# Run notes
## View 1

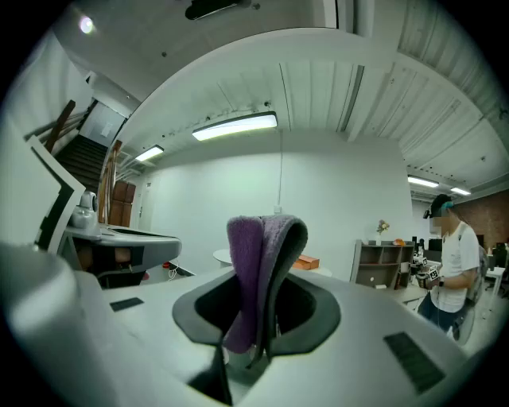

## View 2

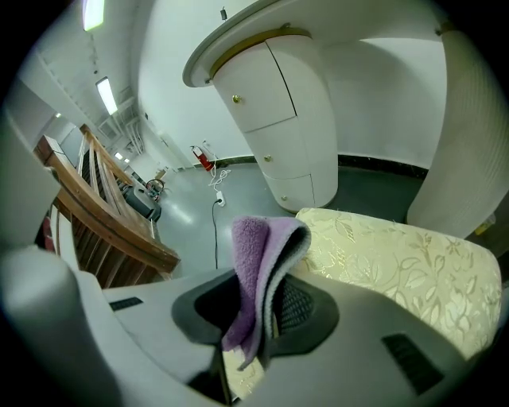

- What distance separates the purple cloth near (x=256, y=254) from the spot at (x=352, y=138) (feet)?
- 2.8 ft
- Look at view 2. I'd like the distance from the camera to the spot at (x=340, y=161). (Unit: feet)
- 2.3 ft
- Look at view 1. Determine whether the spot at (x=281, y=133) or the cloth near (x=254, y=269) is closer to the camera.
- the cloth near (x=254, y=269)
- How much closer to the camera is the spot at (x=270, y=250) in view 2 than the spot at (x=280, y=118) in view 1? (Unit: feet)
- 4.6 ft
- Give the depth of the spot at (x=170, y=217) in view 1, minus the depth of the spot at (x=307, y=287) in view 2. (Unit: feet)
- 7.1 ft
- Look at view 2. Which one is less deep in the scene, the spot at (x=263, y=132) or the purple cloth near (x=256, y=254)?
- the purple cloth near (x=256, y=254)
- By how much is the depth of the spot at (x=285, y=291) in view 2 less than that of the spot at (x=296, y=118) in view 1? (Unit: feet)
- 4.5 ft
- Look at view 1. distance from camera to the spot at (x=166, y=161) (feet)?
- 8.7 ft
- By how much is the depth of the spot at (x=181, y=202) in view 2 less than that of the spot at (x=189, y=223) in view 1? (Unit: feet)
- 1.5 ft
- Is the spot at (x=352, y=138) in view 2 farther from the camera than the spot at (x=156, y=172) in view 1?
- no
